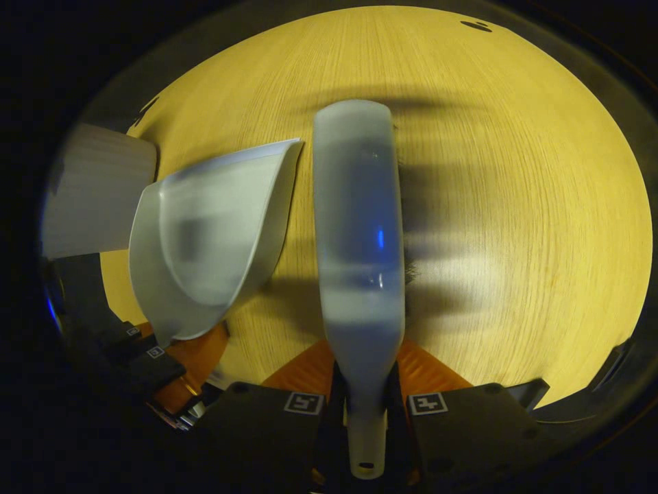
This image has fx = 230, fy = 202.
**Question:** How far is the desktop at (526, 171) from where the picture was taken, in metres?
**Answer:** 0.090 m

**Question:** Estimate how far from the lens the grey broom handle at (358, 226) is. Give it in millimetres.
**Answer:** 78 mm

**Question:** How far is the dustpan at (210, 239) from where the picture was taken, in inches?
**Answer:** 6.4 in

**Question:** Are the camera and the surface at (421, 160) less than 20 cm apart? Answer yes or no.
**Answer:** Yes

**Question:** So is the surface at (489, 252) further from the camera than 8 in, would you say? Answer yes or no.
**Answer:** No

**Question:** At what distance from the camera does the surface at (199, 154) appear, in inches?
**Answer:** 7.1 in

